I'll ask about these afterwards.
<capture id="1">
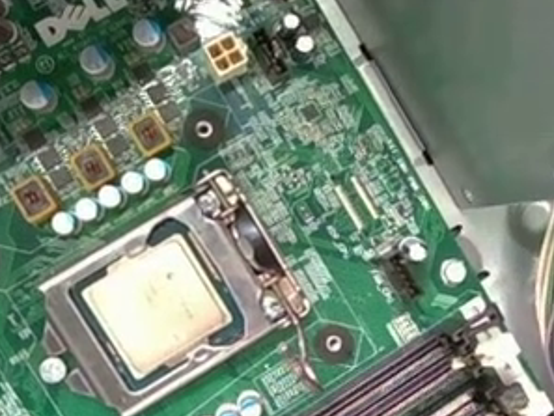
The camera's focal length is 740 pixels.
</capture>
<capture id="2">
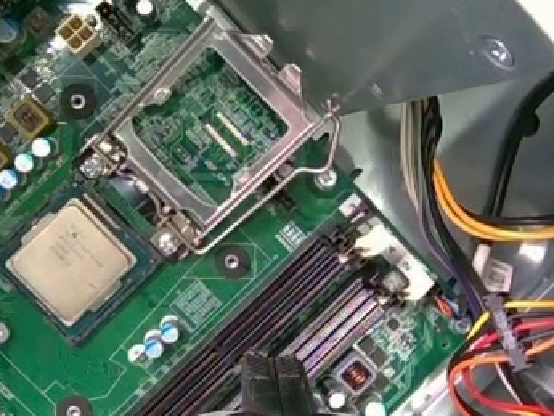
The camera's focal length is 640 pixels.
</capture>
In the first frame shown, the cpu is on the left.
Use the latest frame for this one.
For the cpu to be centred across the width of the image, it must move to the right.
